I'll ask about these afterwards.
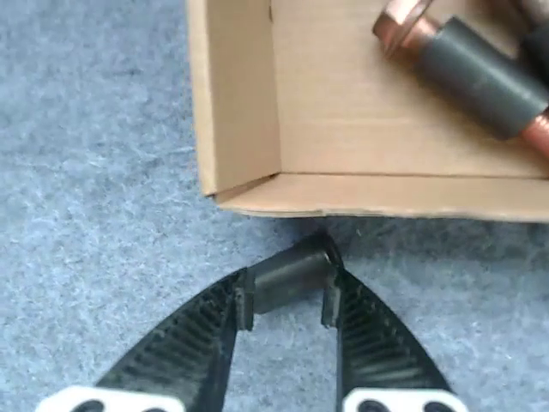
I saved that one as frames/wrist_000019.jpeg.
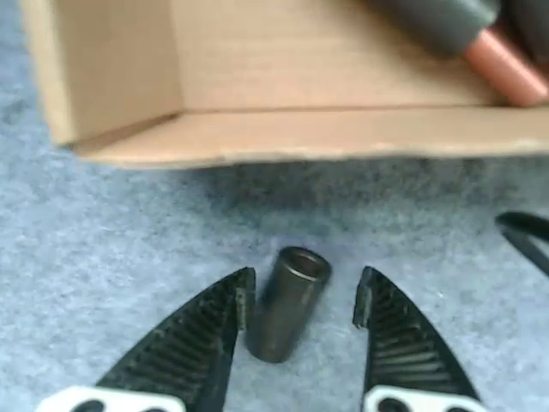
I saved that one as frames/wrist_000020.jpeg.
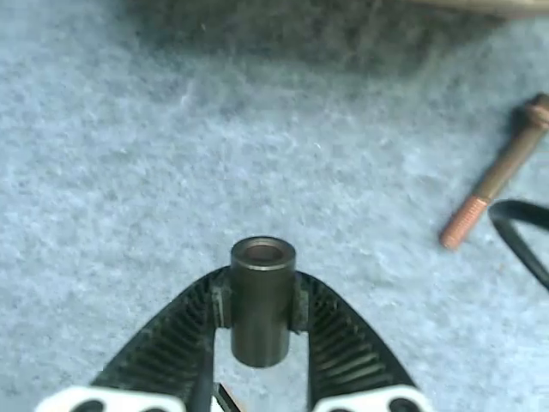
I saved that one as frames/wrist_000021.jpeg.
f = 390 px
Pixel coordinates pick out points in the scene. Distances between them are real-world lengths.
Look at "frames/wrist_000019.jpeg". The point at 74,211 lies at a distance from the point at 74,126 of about 4 cm.
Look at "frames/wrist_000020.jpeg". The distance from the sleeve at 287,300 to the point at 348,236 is 3 cm.
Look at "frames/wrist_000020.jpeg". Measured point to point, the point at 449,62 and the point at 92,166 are 11 cm apart.
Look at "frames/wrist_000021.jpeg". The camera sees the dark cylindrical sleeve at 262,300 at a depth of 11 cm.
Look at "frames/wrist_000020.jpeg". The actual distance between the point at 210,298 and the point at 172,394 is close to 3 cm.
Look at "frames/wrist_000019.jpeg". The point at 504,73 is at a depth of 10 cm.
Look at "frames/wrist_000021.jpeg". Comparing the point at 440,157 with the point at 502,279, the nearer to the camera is the point at 440,157.
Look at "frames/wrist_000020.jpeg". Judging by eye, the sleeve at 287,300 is 12 cm from the camera.
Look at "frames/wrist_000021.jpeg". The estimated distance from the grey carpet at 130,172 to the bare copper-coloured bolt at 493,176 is 15 cm.
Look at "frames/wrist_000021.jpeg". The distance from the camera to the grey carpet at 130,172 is 17 cm.
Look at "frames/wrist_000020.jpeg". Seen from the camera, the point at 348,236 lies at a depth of 12 cm.
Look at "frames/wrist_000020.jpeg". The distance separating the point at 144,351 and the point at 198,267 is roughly 5 cm.
